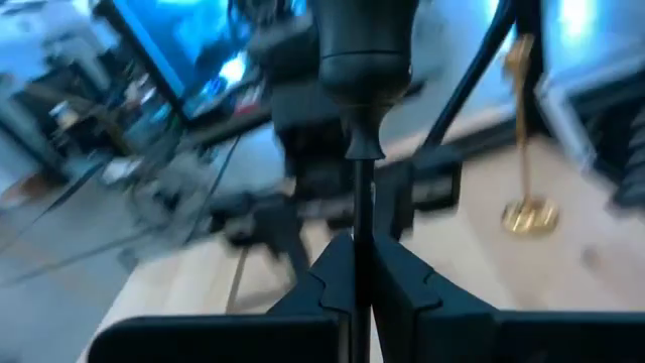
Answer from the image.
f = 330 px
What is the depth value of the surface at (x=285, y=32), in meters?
Close to 0.234 m.
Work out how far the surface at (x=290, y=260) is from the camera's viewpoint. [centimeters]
Close to 20.9 cm.
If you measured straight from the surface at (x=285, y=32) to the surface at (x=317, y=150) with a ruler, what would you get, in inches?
Just about 3.5 in.
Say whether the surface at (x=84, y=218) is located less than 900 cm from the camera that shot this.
yes
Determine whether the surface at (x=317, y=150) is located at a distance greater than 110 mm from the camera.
yes
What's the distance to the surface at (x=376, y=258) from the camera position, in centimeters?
About 8.5 cm from the camera.
